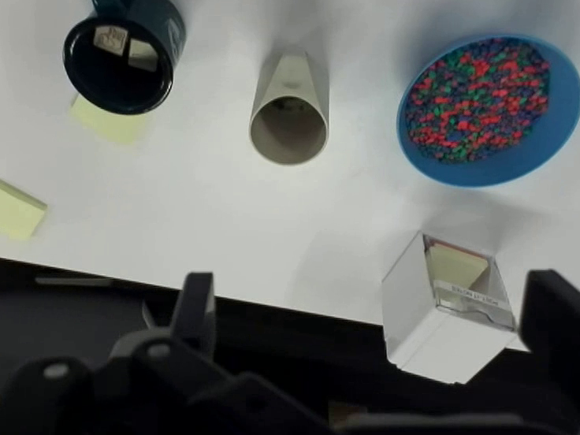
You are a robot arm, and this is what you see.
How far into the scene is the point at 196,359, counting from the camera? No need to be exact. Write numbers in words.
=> One hundred fourteen millimetres.
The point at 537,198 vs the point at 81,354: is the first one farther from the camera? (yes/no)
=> No.
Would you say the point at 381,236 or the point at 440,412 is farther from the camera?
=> The point at 440,412.
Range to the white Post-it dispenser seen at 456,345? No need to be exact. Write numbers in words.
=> Seven hundred two millimetres.
